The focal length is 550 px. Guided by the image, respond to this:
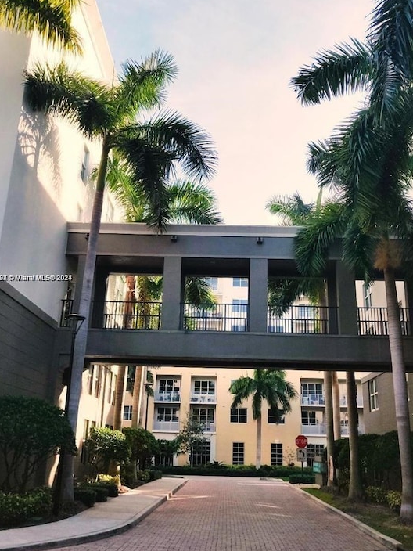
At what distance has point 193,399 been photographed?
54.4 meters

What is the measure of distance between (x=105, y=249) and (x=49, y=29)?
7.15 meters

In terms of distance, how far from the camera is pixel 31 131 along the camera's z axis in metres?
16.3

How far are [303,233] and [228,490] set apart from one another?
1585 centimetres

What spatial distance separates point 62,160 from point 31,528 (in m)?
12.0

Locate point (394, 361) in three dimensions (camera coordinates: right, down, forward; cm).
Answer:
(524, 241, 1516)

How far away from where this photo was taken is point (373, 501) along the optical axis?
18.6 m

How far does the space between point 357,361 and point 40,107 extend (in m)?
12.4

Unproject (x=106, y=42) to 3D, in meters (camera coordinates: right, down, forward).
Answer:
(-4.32, -10.08, 23.98)

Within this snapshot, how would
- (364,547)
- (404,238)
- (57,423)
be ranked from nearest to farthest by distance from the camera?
1. (364,547)
2. (57,423)
3. (404,238)

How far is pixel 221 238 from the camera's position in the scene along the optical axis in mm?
19046

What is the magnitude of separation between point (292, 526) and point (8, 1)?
15.8 meters

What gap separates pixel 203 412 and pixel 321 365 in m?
37.6

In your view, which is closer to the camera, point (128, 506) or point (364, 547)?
point (364, 547)

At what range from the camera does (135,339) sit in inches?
705

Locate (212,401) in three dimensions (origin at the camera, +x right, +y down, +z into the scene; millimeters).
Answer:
(587, 12418, 54285)

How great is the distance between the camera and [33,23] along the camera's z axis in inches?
593

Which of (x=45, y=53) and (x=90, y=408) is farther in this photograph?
(x=90, y=408)

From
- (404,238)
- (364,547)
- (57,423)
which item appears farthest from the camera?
(404,238)

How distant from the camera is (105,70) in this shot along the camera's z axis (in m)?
24.8

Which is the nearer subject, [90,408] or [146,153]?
[146,153]

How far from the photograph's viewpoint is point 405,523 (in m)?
13.7

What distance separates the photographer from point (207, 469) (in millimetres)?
45963
